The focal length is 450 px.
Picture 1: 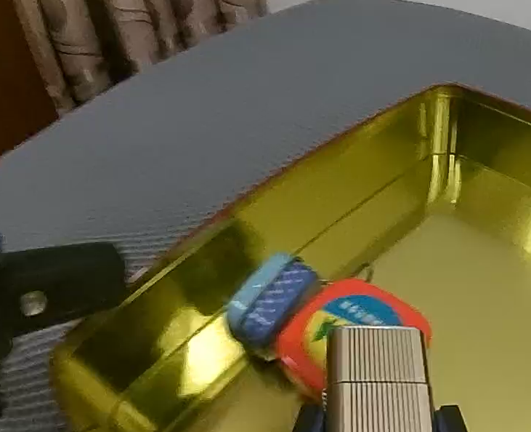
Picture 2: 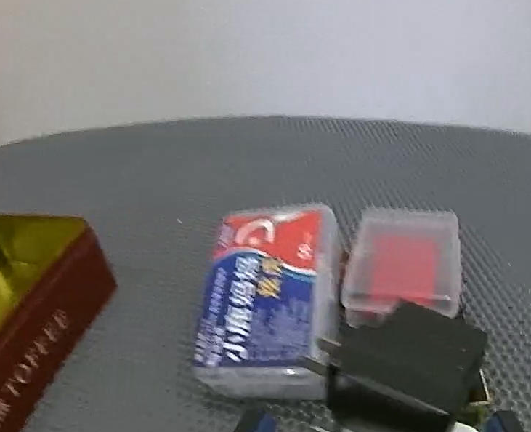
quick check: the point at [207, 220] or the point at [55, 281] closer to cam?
The point at [55, 281].
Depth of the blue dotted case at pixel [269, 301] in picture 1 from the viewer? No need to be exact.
6 inches.
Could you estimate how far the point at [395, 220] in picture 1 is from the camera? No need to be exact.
9 inches.
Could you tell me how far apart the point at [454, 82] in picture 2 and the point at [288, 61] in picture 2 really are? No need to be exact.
6 inches.
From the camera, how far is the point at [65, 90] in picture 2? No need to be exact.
22 inches.
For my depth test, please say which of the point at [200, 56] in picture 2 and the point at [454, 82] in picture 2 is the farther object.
The point at [200, 56] in picture 2.
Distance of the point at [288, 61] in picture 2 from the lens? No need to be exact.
17 inches.
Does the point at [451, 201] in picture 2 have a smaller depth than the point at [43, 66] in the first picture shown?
Yes.
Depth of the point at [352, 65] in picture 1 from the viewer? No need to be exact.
16 inches.
